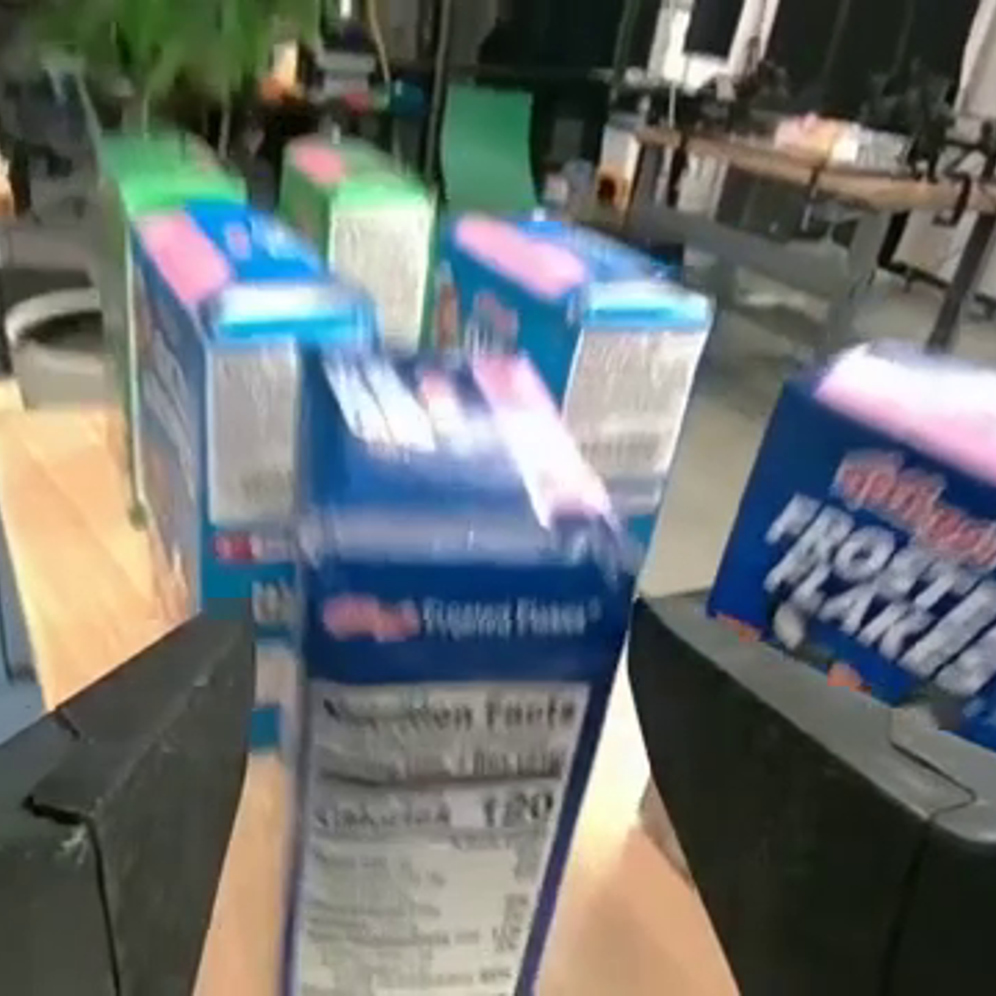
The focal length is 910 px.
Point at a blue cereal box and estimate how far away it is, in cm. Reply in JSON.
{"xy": [468, 571], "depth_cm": 9.2}
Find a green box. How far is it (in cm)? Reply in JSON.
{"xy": [159, 167], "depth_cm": 29.8}
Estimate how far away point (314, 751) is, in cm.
10.1
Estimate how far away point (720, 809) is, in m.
0.09
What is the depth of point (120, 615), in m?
0.28
